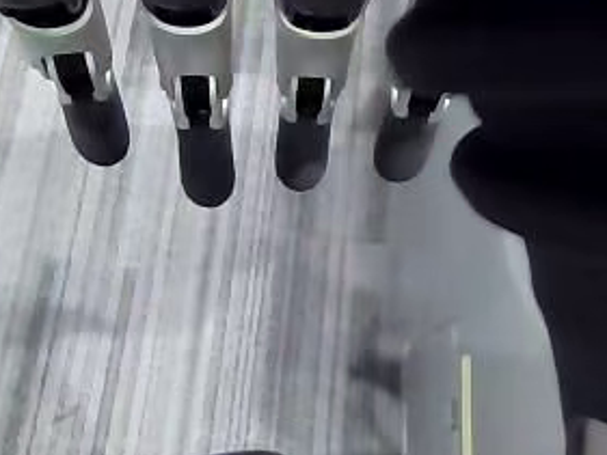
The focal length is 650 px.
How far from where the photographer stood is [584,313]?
0.06 m

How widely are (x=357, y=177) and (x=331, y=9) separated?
544mm

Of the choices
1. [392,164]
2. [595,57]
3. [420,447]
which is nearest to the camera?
[595,57]

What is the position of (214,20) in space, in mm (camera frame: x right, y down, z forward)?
(-19, -44, 142)

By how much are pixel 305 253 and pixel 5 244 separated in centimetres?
26.6

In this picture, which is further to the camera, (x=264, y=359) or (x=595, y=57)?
(x=264, y=359)

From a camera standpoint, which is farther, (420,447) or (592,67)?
(420,447)

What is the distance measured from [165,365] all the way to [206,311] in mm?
59

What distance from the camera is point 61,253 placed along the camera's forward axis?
0.59 m

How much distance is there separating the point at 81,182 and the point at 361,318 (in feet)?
0.94

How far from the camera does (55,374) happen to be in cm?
55.3

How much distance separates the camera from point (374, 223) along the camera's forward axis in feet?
2.10

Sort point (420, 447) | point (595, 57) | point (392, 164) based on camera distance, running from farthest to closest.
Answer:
1. point (420, 447)
2. point (392, 164)
3. point (595, 57)

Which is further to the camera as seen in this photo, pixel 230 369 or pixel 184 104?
pixel 230 369

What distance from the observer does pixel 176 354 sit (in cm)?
57.1

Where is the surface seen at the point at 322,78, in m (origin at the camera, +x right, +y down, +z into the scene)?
(0.005, -0.034, 0.154)

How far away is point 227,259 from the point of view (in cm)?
60.7

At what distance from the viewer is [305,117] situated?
170 mm

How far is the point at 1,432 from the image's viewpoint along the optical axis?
20.95 inches

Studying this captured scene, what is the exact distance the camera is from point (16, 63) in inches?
25.43

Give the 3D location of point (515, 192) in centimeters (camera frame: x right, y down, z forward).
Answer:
(2.0, -0.3, 6.0)

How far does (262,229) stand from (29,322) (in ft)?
0.72

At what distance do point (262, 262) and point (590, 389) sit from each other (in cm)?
55.0
